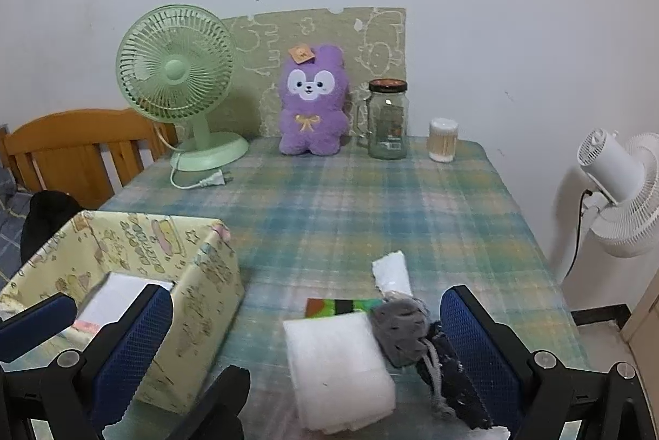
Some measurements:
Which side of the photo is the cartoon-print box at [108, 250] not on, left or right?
Right

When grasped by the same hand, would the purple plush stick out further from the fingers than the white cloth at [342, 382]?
Yes

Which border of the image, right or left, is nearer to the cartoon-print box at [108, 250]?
Left

